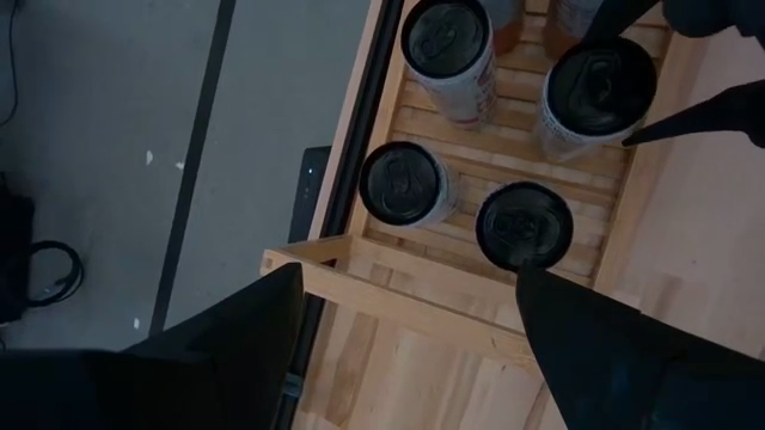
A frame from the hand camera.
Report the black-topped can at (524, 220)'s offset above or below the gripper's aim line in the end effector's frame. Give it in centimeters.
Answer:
2.2 cm down
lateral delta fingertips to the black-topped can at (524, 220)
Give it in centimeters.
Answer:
7.0 cm to the right
